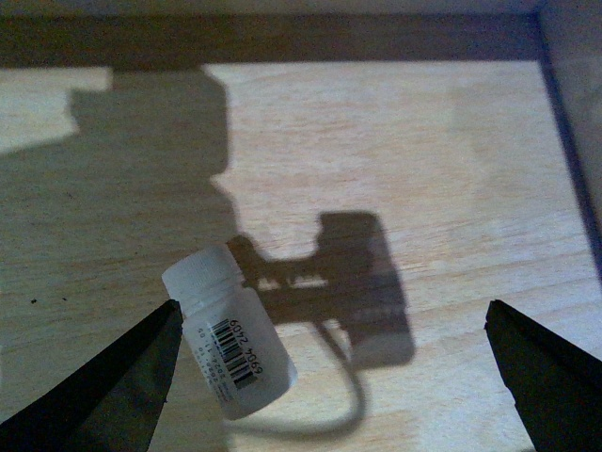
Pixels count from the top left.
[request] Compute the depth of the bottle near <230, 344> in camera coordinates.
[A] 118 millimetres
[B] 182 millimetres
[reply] A
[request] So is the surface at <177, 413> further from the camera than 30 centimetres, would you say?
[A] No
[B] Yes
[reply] A
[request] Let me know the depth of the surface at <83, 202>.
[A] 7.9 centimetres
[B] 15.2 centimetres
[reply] B
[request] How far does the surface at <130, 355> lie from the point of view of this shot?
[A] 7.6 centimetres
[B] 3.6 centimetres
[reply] A
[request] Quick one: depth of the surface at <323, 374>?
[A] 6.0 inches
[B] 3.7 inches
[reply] A
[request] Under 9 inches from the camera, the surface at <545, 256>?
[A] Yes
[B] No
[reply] A
